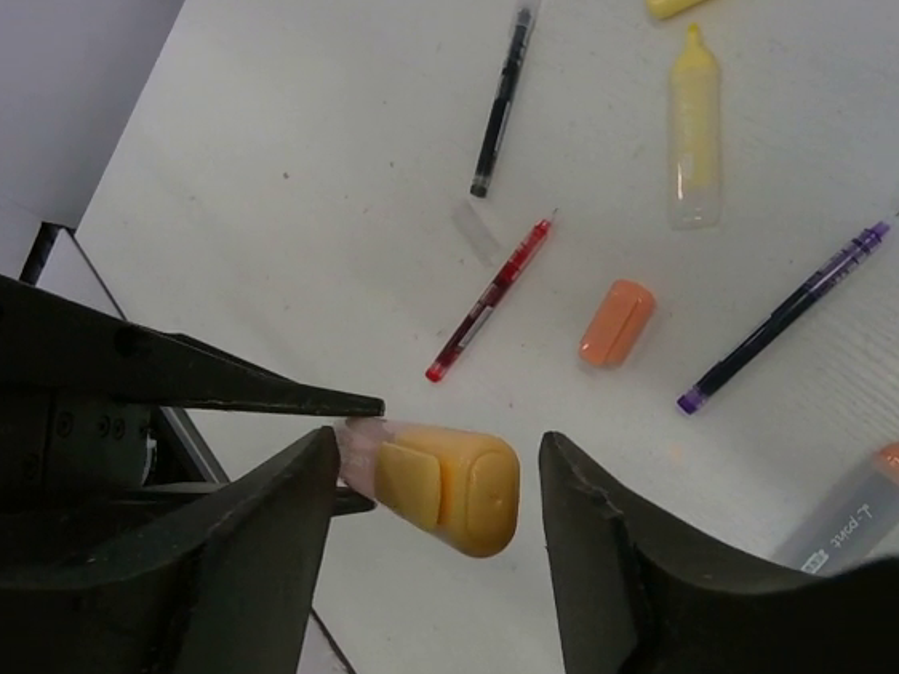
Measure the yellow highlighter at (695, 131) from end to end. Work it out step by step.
Actual size ≈ 10.4 cm
Edges: (695, 24), (695, 228)
Size in pixels = 228 − 24 = 204 px
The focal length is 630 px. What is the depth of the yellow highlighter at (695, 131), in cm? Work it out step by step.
Distance from the camera = focal length × actual size / size in pixels = 630 × 10.4 / 204 = 32.1 cm
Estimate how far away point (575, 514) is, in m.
0.11
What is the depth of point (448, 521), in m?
0.12
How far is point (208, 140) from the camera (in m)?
0.54
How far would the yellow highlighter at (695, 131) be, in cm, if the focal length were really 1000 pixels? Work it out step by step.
Distance from the camera = focal length × actual size / size in pixels = 1000 × 10.4 / 204 = 51.0 cm
